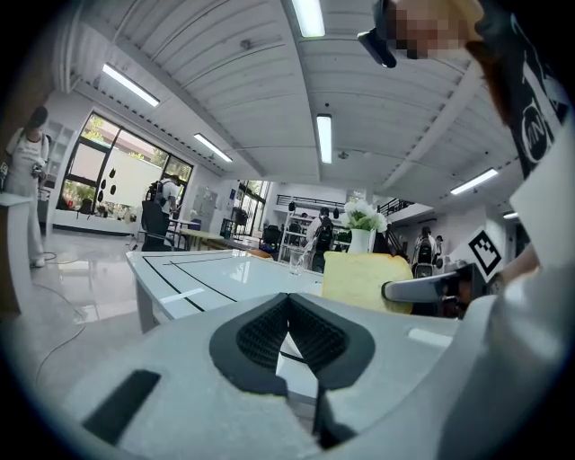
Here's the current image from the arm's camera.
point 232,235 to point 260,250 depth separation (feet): 4.8
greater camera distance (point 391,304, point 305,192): point 305,192
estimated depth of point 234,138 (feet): 9.3
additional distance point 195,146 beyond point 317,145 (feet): 2.5
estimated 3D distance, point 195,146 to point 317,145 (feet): 11.8
